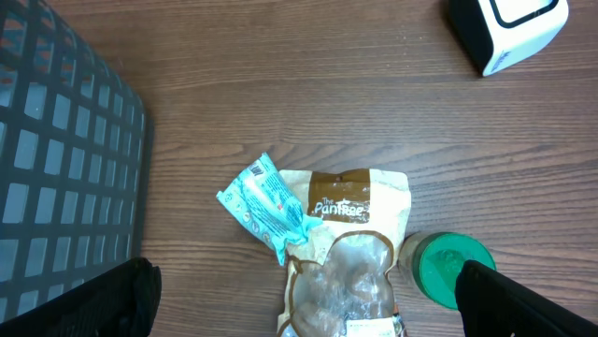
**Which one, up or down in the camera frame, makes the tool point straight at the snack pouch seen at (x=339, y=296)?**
Down

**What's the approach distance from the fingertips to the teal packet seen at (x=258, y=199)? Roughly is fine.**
~21 cm

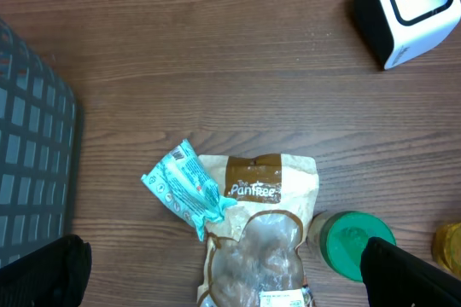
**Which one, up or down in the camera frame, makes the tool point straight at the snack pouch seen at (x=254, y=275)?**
Down

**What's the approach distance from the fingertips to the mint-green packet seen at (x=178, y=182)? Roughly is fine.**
~22 cm

